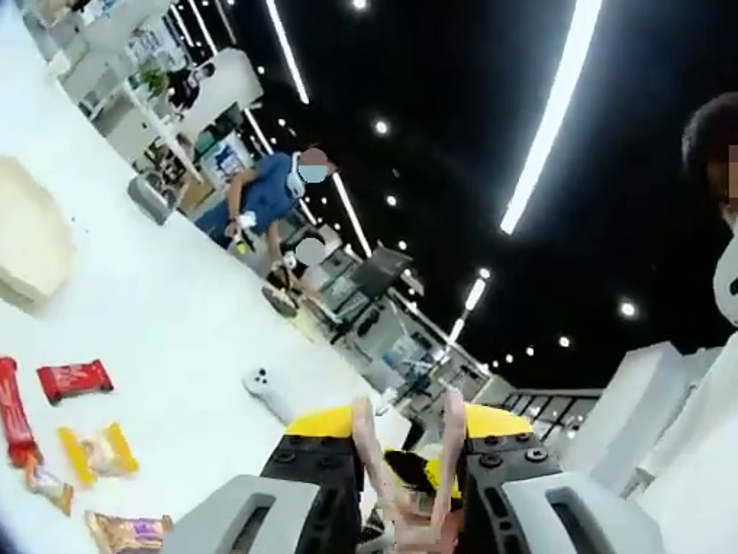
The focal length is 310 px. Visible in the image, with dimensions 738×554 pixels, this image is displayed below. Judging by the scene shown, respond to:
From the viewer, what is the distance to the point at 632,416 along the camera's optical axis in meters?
1.57

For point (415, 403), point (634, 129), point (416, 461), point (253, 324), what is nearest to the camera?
point (416, 461)

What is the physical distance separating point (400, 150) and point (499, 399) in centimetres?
500.3

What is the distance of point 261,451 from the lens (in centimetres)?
38.8

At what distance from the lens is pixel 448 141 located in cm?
293.6

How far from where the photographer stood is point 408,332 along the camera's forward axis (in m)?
5.73

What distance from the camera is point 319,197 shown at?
6005 millimetres

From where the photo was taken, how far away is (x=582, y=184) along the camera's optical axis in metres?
1.99

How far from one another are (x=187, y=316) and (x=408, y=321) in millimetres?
5428

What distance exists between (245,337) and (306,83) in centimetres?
425.4

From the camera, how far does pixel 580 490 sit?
0.04 m

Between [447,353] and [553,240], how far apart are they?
10.770 feet

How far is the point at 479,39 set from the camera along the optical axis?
1.72 m

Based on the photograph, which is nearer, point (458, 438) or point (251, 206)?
point (458, 438)

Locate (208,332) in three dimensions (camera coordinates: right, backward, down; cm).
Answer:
(-34.0, -57.6, 11.9)

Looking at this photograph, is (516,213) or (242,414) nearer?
(242,414)

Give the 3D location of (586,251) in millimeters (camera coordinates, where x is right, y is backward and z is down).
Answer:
(2103, -2436, -228)
